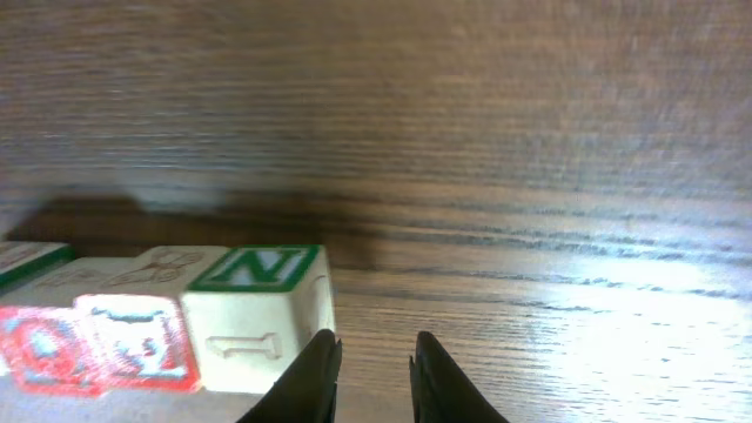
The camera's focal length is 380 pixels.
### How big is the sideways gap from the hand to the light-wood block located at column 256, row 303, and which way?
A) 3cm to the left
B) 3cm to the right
A) 3cm to the left

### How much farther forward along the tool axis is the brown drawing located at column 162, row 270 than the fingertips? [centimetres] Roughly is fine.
2cm.

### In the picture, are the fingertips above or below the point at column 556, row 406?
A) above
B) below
A) above

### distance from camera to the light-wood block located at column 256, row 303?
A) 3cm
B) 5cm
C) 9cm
C) 9cm

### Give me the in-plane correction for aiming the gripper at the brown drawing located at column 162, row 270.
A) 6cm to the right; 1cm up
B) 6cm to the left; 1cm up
B) 6cm to the left; 1cm up

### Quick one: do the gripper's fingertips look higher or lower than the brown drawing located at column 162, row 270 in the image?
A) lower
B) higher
A) lower

